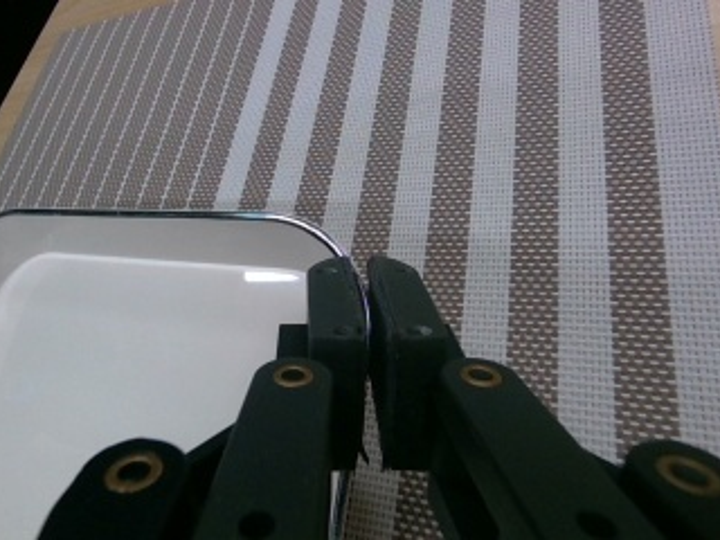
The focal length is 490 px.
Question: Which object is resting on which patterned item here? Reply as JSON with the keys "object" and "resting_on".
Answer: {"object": "white tray", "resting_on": "striped woven mat"}

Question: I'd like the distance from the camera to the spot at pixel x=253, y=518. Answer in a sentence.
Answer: It's roughly 4.6 cm from the lens.

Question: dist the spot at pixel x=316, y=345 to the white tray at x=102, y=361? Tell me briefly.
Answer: Approximately 10.2 cm.

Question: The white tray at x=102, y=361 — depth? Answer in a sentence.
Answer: The camera is 14.3 cm from the white tray at x=102, y=361.

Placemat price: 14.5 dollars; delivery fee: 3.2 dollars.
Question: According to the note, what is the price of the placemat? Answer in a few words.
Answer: 14.5 dollars

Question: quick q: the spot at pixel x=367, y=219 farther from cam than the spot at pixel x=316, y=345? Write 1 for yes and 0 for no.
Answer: 1

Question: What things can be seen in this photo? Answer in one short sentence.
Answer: A white tray with a dark rim, a striped woven mat, part of a wooden surface and a black gripper are in view.

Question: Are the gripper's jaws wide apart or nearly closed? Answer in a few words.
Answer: Nearly closed

